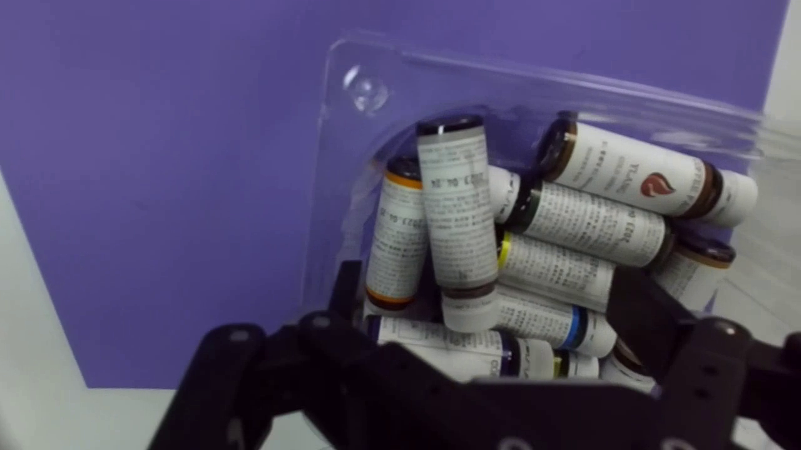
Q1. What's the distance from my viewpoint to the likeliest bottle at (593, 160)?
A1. 16.2 cm or so.

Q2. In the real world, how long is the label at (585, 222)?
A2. I make the label at (585, 222) about 4.9 cm.

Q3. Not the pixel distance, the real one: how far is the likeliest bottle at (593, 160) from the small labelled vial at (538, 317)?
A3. Best guess: 6.7 cm.

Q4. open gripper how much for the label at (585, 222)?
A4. About 2.2 cm, judging by the image.

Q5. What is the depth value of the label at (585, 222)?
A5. About 17.2 cm.

